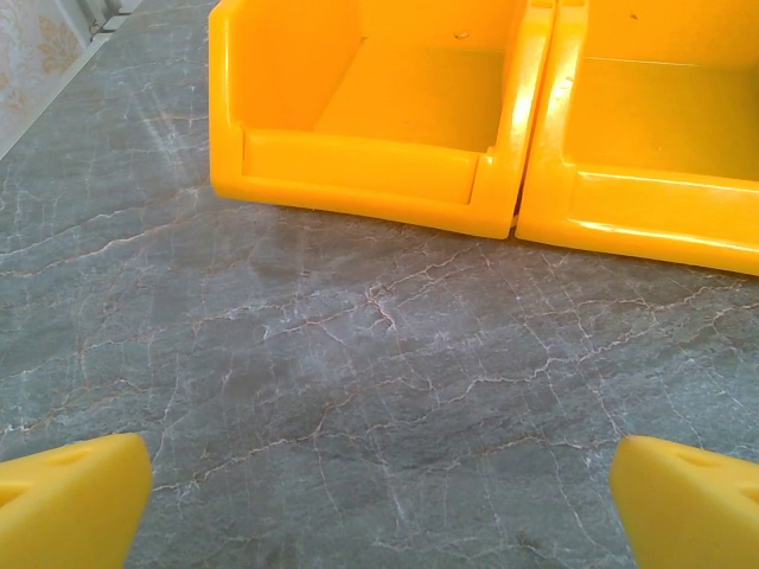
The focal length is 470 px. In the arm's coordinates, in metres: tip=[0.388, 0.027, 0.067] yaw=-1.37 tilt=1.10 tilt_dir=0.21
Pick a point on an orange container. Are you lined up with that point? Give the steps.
Orange container: at (388, 109)
Going straight down, the gripper lands at: (389, 516)
Error right in the image ≈ 0.004 m
Error up in the image ≈ 0.200 m
Image right, in the arm's axes = (cos(yaw), sin(yaw)) = (cos(-1.37), sin(-1.37)) = (0.199, -0.980)
Image up, in the arm's axes = (-sin(yaw), cos(yaw)) = (0.980, 0.199)
Move = error right × image right + error up × image up = 0.004 × (0.199, -0.980) + 0.200 × (0.980, 0.199) = (0.197, 0.036) m
Goal = tip + move = (0.388, 0.027) + (0.197, 0.036) = (0.585, 0.063) m
Distance to move = √(0.197² + 0.036²) = 0.200 m
Lined up (within 0.02 m)? 0.200 ≥ 0.02, so no
